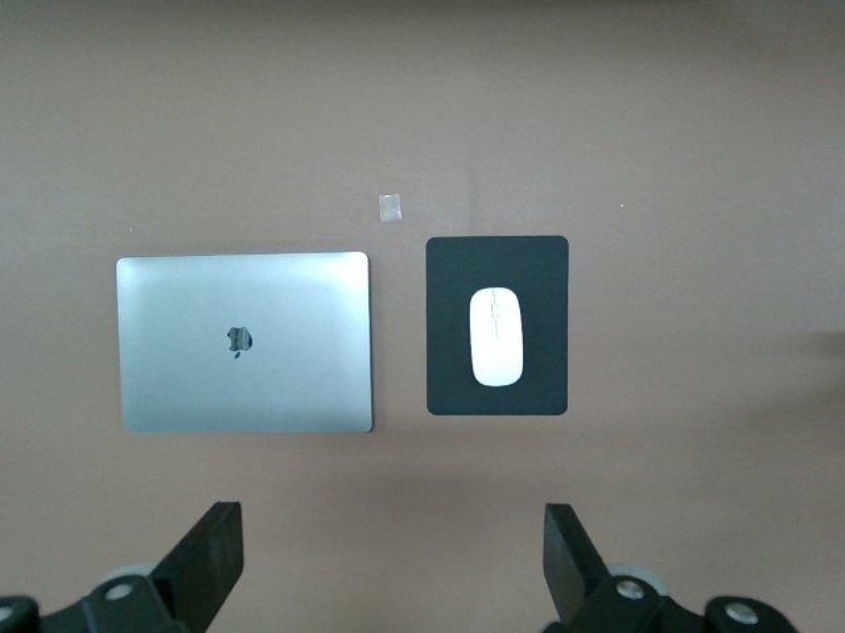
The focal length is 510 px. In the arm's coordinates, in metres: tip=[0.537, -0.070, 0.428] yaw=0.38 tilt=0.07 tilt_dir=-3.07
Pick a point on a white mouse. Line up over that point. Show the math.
White mouse: pixel (494, 306)
Spot straight below the gripper: (443, 350)
Gap right in the image ≈ 0.059 m
Gap up in the image ≈ 0.050 m
Image right, in the arm's axes = (cos(yaw), sin(yaw)) = (cos(0.38), sin(0.38)) = (0.929, 0.371)
Image up, in the arm's axes = (-sin(yaw), cos(yaw)) = (-0.371, 0.929)
Move = gap right × image right + gap up × image up = 0.059 × (0.929, 0.371) + 0.050 × (-0.371, 0.929) = (0.036, 0.068) m
Target = tip + move = (0.537, -0.070) + (0.036, 0.068) = (0.573, -0.002) m
Distance to move = √(0.036² + 0.068²) = 0.077 m
Lined up before moving (within 0.02 m)? 0.077 ≥ 0.02, so no
